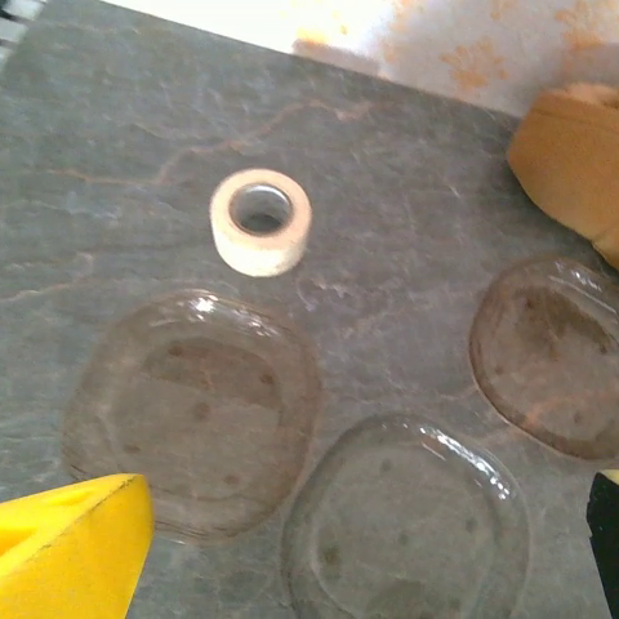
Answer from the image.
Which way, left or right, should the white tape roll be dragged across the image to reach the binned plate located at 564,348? right
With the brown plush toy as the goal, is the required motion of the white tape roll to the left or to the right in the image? right
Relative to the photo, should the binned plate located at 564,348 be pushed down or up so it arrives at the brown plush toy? up
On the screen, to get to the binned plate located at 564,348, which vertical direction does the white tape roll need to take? down
